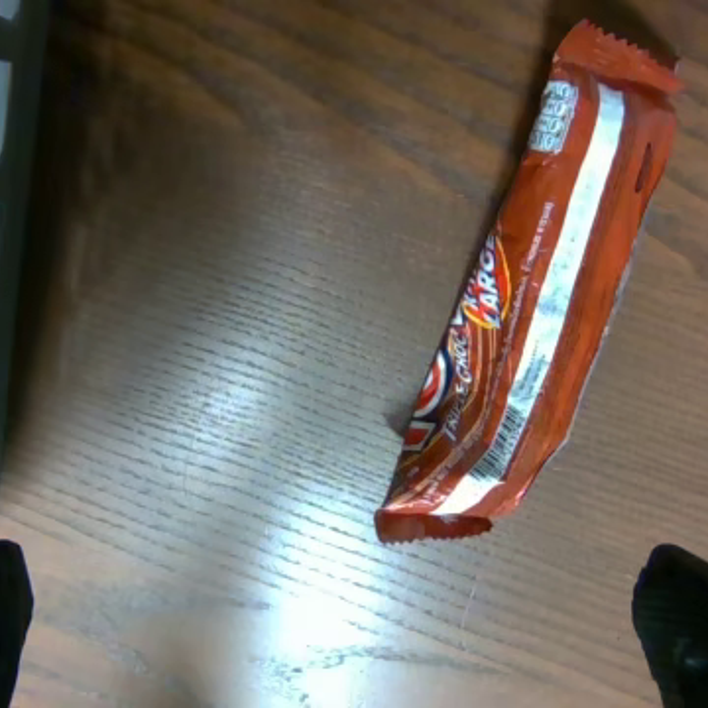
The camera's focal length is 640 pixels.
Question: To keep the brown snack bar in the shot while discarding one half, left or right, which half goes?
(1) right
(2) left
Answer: 2

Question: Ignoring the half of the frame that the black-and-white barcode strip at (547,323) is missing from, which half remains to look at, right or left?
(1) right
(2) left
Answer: 1

